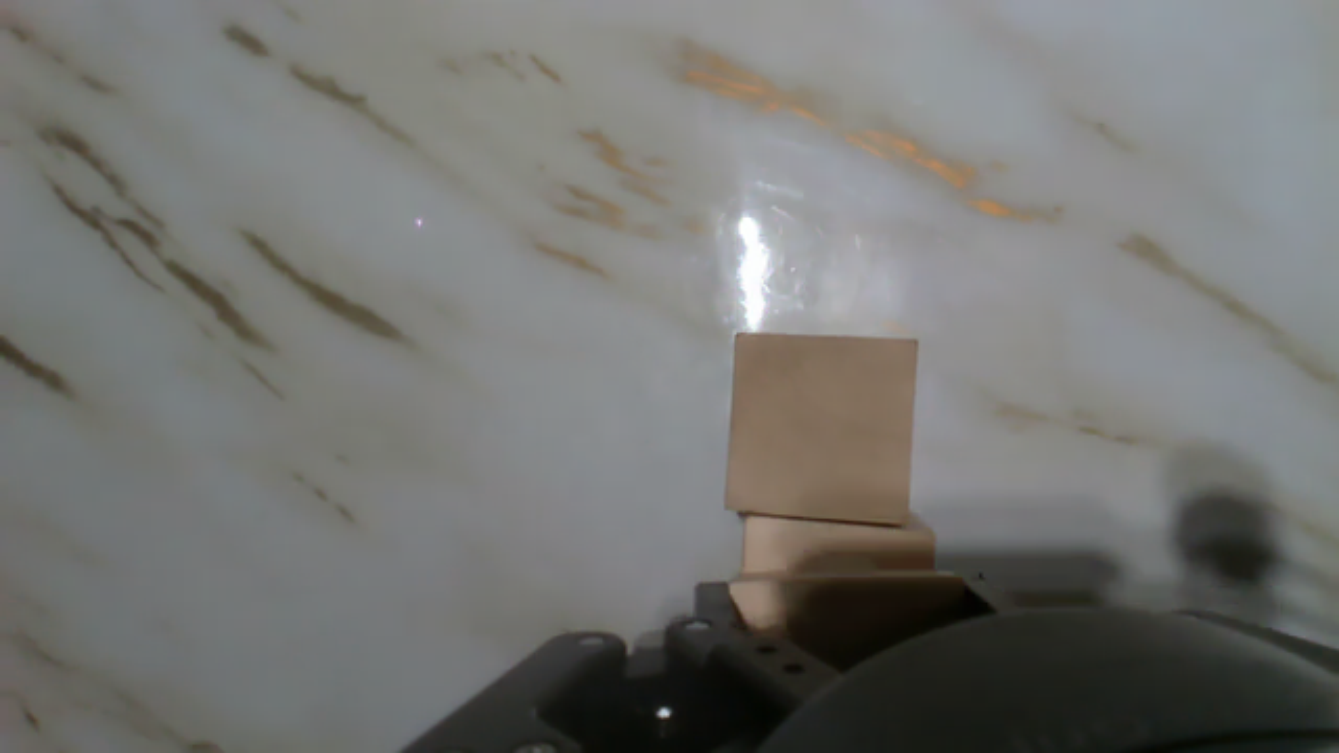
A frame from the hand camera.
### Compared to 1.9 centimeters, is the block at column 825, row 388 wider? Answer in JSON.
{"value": true}

